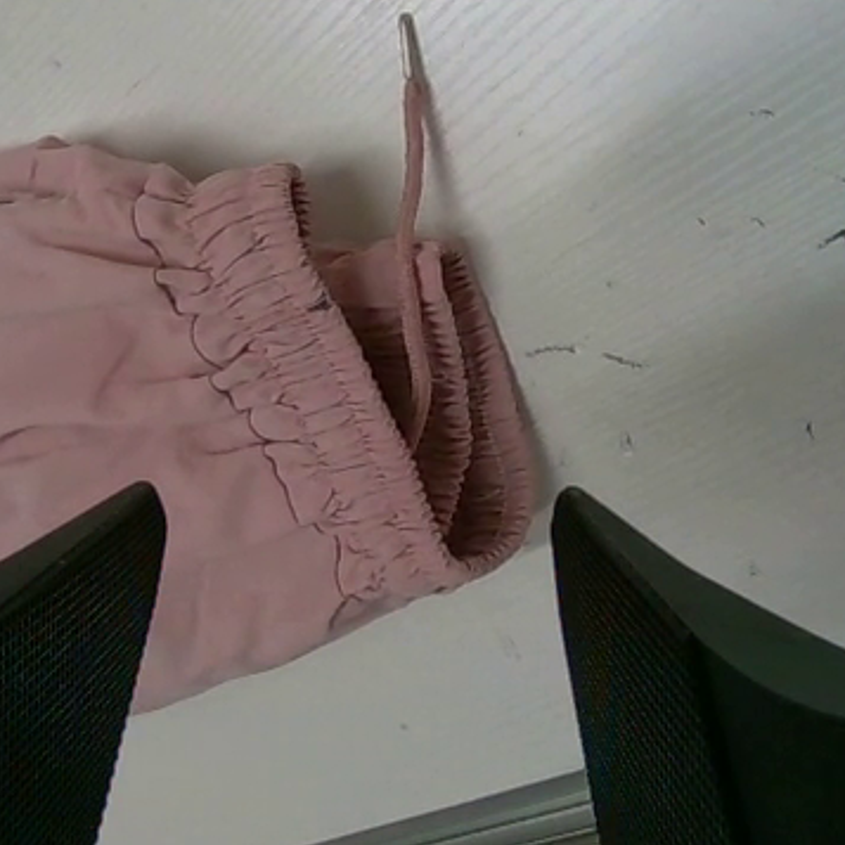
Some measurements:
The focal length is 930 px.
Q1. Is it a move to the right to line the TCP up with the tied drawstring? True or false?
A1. True

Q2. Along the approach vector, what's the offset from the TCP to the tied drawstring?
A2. 3.6 inches

